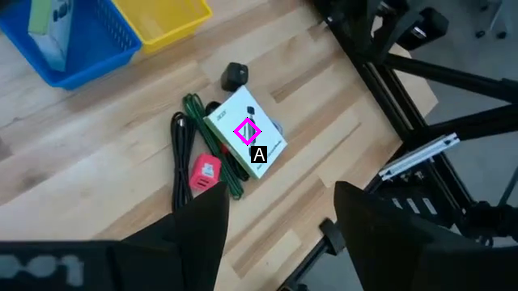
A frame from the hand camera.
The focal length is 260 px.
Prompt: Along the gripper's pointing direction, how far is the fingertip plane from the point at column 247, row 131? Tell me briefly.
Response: Around 27.6 centimetres to go.

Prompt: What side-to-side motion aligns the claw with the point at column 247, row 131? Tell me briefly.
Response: Maybe 3.1 centimetres left.

